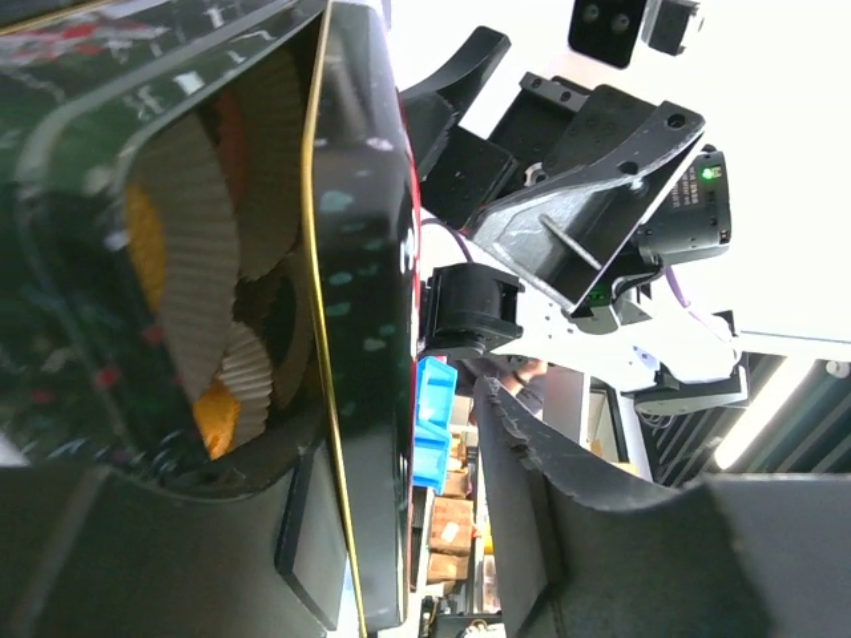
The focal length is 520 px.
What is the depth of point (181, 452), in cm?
10.2
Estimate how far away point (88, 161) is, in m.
0.070
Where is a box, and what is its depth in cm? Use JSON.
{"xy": [454, 512], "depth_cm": 364.1}
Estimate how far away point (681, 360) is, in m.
0.492
